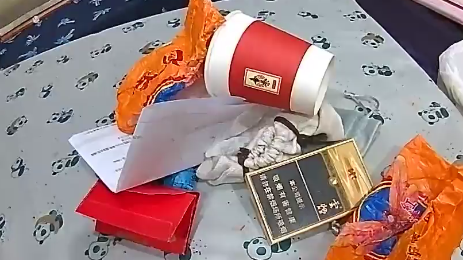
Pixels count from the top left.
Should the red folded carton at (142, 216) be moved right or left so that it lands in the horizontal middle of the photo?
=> Right.
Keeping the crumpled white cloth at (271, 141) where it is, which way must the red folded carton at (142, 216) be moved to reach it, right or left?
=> Right.
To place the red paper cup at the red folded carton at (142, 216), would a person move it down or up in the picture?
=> Down.
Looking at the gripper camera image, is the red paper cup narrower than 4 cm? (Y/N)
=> N.
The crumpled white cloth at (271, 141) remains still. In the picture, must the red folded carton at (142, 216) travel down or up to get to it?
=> Up.
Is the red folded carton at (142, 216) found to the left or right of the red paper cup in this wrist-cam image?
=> Left.
